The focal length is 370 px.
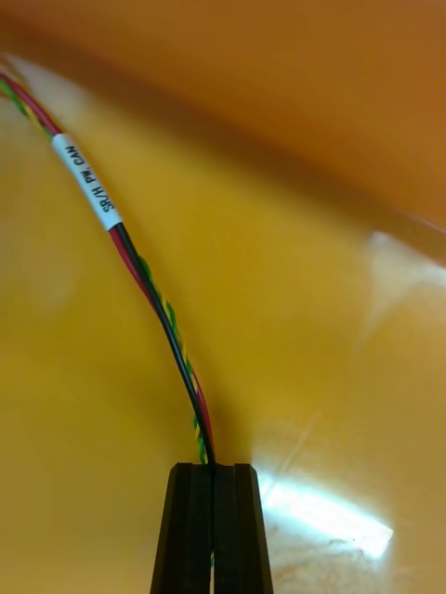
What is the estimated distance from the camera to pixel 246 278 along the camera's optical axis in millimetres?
96

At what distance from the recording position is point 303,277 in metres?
0.095

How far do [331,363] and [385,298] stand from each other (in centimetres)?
2.2

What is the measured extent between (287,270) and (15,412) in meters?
0.090

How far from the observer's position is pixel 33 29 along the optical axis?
8.4 cm

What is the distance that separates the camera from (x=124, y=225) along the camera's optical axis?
9.4 cm

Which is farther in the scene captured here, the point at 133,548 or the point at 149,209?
the point at 133,548

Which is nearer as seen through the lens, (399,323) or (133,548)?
(399,323)

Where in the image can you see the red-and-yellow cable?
[139,269]

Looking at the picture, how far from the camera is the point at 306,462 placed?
108mm

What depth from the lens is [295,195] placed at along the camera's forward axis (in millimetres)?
90

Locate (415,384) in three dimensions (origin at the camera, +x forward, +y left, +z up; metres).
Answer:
(0.101, -0.055, -0.024)

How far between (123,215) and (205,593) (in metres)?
0.084

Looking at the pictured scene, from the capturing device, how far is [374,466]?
0.108m

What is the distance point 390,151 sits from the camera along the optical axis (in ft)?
0.286

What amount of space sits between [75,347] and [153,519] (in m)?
0.062

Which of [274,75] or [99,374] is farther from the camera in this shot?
[99,374]

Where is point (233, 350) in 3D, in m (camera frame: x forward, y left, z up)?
(0.101, -0.005, -0.015)
